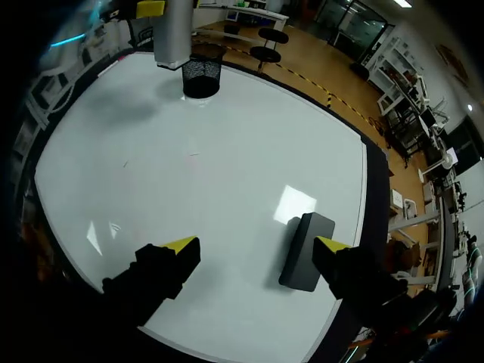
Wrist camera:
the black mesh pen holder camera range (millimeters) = 235
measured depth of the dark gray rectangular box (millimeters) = 174
